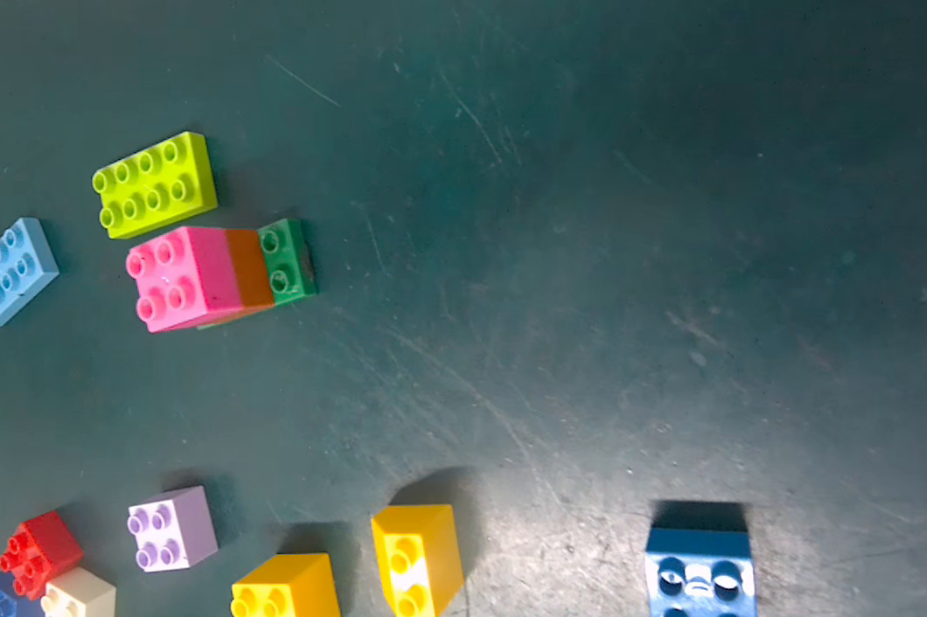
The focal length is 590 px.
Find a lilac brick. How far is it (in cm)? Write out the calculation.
Position in the image: (170, 528)
Edge pixels: (136, 539), (211, 521)
Apparent size = √((211 − 136)² + (539 − 521)²) = 77 px
Actual size ≈ 3.7 cm
Distance = focal length × actual size / apparent size = 590 × 3.7 / 77 = 28.4 cm
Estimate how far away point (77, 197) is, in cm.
31.3
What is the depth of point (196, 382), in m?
0.292
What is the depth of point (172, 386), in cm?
29.9
